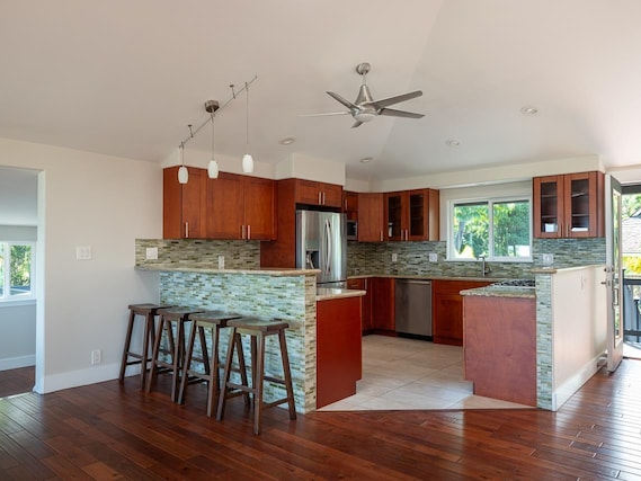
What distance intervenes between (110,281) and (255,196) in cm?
179

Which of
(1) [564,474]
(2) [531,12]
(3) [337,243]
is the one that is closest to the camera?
(1) [564,474]

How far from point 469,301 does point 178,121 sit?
302 centimetres

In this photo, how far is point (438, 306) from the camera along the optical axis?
20.4 ft

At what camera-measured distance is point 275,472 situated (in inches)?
101

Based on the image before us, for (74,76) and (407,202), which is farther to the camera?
(407,202)

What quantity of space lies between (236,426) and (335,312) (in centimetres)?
114

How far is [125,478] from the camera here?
2.52 metres

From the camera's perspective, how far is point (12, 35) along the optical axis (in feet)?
9.49

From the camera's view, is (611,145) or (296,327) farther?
(611,145)

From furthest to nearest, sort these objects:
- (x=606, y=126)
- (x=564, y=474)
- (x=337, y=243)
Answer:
(x=337, y=243), (x=606, y=126), (x=564, y=474)

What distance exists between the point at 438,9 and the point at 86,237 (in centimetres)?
360

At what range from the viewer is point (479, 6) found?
3333 millimetres

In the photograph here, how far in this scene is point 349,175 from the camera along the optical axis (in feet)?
22.1

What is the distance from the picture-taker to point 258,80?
3.88 meters

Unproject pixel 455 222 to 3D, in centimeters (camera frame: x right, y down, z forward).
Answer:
(197, -26, 683)

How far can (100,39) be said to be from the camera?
3068 millimetres

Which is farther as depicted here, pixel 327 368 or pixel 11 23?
pixel 327 368

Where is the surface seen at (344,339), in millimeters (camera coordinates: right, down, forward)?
(198, 824, 3905)

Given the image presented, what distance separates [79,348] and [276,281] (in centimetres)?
208

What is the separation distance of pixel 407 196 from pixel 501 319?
3.22 metres

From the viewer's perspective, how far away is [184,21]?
3090 millimetres

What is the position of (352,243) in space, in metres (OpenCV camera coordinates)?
(0.49, 0.05, 7.21)
